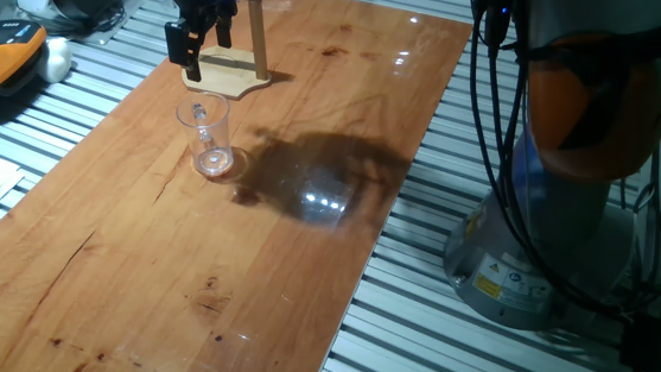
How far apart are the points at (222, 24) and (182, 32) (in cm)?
12.3
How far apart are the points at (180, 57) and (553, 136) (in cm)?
47.6
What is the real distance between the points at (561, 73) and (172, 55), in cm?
48.9
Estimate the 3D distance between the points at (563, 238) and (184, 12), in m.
0.557
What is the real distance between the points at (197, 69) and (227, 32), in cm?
9.0
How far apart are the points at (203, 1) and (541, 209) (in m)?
0.500
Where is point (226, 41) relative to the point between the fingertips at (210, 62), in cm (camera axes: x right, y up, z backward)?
2.2, 3.6, -1.4
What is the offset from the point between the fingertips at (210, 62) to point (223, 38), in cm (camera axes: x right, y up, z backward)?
1.9, 4.0, -1.3
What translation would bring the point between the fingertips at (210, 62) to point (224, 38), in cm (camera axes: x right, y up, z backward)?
2.1, 3.9, -1.2
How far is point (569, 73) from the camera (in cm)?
47.8
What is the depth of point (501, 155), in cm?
71.3
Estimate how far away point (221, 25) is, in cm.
83.5
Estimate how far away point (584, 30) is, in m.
0.461
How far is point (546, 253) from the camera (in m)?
0.665
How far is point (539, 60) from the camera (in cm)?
49.5
